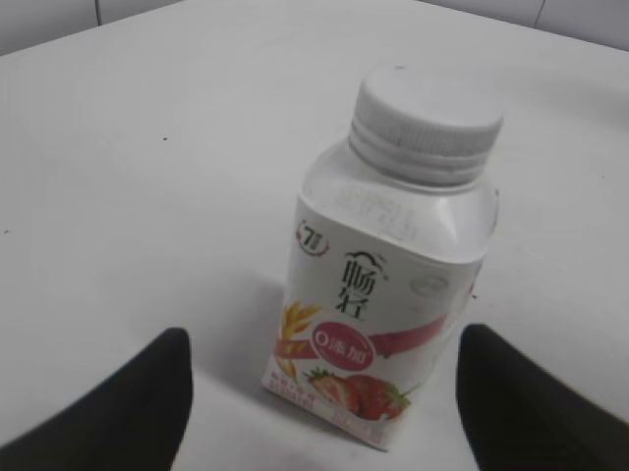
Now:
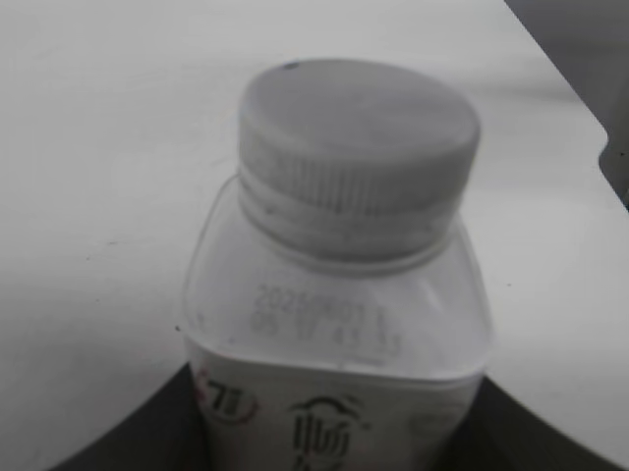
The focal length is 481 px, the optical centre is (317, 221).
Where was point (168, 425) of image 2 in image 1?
on the gripper
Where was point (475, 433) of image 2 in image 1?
on the gripper
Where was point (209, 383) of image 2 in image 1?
on the gripper
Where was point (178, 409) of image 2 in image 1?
on the gripper
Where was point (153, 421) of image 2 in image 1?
on the gripper
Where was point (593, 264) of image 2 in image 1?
out of view
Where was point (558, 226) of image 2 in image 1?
out of view
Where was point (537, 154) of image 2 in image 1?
out of view
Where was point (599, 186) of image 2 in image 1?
out of view
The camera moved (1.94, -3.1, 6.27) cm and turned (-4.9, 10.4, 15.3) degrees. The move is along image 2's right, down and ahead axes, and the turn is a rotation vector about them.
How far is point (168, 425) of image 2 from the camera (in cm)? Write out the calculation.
In image 1: it moves with the camera, so can't triangulate
Depth by eye ~ 7.7 cm
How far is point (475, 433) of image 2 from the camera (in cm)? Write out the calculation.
In image 1: it moves with the camera, so can't triangulate
Depth by eye ~ 7.5 cm
